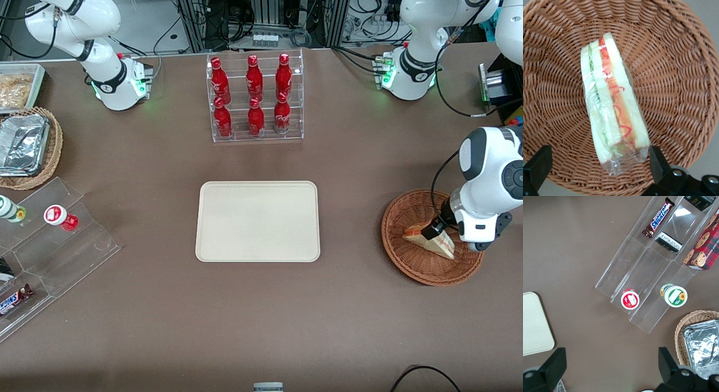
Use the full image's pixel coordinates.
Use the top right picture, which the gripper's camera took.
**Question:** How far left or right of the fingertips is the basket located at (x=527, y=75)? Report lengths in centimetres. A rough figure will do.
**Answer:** From here, 12 centimetres to the left.

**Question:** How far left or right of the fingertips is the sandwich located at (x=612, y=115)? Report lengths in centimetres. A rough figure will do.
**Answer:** From here, 1 centimetre to the right.

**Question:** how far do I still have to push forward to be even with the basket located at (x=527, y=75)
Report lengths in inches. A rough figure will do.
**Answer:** That'd be 4 inches.

